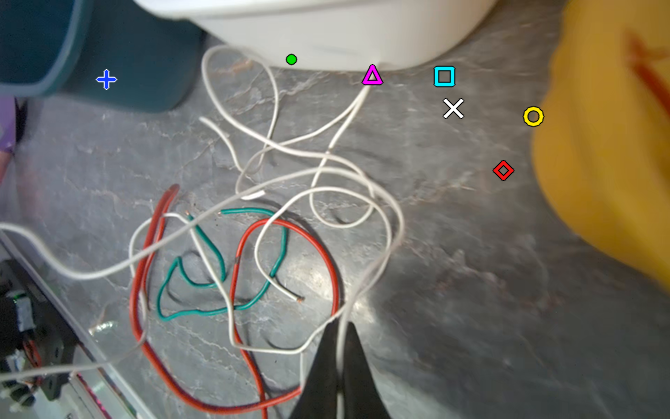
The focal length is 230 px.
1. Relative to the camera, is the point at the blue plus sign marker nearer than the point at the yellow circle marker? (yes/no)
no
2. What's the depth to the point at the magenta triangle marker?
approx. 106 millimetres
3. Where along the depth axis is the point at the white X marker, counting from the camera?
approx. 104 millimetres
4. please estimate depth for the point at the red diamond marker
approx. 96 millimetres
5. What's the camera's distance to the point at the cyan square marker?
approx. 106 millimetres
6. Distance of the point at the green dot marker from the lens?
approx. 110 millimetres
